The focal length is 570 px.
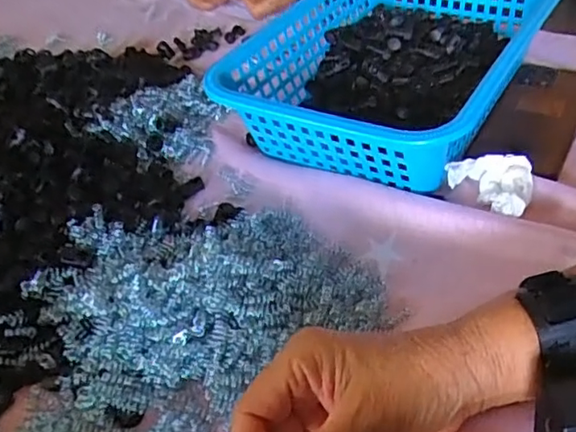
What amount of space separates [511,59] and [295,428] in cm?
31.2

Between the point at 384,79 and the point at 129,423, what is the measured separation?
0.344 meters

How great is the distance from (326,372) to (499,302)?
10.0 centimetres

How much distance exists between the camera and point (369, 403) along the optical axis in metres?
0.251

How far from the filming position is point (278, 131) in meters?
0.463

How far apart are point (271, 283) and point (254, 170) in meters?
0.150

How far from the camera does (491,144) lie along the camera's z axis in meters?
0.468

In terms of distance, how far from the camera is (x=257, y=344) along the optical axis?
34.9 cm

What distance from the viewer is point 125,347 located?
0.362 meters

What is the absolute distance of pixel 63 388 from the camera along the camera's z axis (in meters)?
0.363

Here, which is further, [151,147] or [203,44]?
[203,44]

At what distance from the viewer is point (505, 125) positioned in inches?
18.67

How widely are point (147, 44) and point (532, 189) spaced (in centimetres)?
49.1

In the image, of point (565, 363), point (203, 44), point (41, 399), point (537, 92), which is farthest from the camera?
point (203, 44)

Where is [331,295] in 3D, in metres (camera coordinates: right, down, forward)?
(0.029, 0.052, 0.370)

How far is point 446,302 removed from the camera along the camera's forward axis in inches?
14.20

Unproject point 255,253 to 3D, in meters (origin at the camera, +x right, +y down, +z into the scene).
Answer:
(-0.020, 0.026, 0.396)

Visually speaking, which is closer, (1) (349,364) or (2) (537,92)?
(1) (349,364)

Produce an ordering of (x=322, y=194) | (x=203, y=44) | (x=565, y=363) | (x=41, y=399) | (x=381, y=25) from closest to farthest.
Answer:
(x=565, y=363), (x=41, y=399), (x=322, y=194), (x=381, y=25), (x=203, y=44)

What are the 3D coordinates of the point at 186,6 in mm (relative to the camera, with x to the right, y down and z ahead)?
(-127, -273, 792)

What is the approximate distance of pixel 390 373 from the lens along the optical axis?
0.851 feet

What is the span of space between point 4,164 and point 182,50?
284 mm
